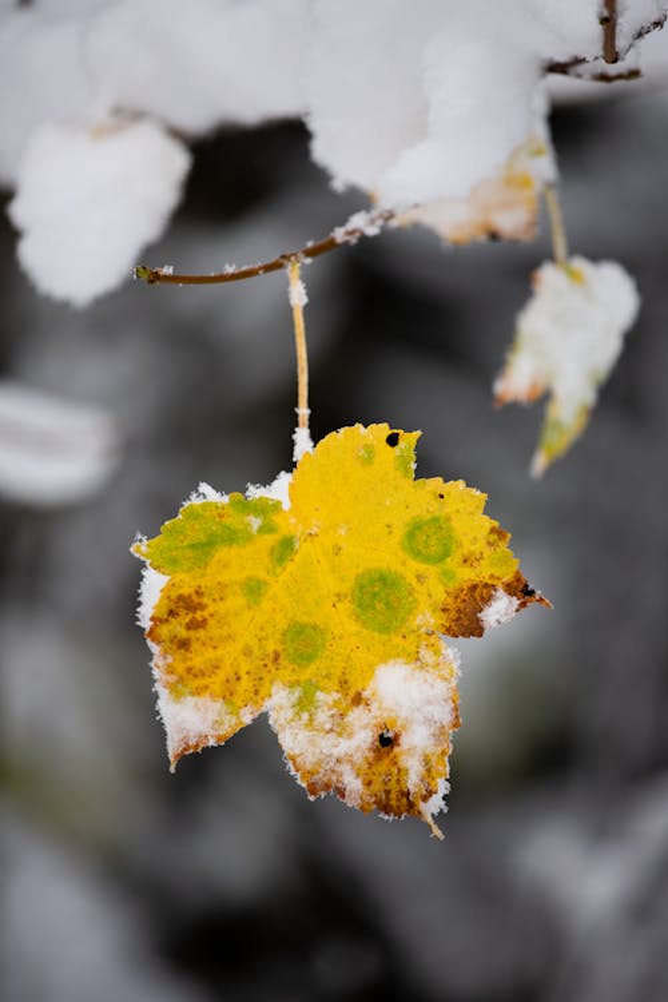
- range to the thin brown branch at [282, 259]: 5.5 inches.
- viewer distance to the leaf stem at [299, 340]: 5.5 inches.
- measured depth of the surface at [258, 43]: 7.1 inches.
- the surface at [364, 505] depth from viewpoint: 5.3 inches.
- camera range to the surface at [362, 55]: 6.3 inches.
